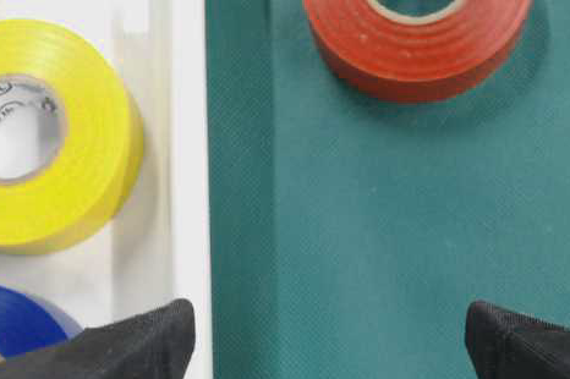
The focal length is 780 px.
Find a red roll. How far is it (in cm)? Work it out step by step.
Location: (417, 44)
Edges: (323, 51), (509, 51)
Size in the image = 509 - 323 = 186 px
True size ≈ 5.8 cm
Distance from the camera = focal length * true size / size in the image = 780 * 5.8 / 186 = 24.3 cm
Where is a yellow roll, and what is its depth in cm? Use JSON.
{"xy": [25, 135], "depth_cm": 26.5}
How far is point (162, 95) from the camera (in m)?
0.263
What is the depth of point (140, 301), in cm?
25.3
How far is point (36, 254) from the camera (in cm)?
25.9
